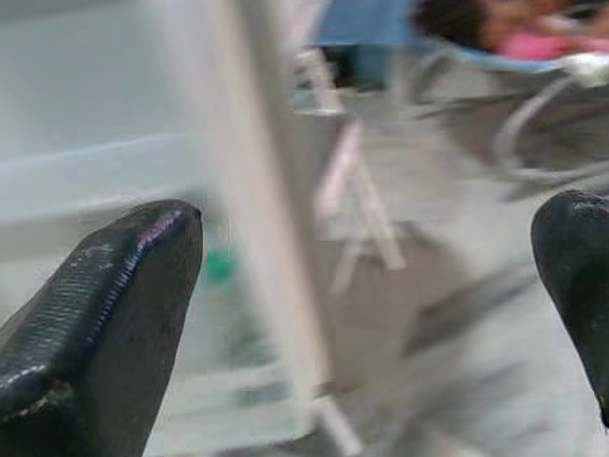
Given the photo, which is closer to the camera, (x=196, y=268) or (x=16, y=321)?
(x=16, y=321)

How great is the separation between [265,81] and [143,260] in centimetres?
34.5

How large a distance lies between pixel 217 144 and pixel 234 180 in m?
0.03

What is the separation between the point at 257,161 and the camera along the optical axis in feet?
1.37

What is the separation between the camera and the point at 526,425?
881 mm

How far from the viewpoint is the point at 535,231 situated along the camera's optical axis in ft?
0.33

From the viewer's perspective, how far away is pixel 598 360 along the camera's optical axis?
0.08m

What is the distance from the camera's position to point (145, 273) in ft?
0.25

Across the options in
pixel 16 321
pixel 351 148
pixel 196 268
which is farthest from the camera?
pixel 351 148

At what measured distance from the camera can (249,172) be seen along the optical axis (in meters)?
0.43

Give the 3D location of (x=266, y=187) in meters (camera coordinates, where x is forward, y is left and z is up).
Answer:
(0.437, 0.029, 0.033)

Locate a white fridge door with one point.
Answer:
[229, 117]

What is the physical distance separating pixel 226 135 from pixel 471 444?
68.5 centimetres

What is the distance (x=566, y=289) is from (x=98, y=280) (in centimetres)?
7.1

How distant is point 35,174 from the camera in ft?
1.56

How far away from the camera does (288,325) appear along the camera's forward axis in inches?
21.55

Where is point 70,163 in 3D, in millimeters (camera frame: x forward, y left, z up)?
(475, 198, 56)
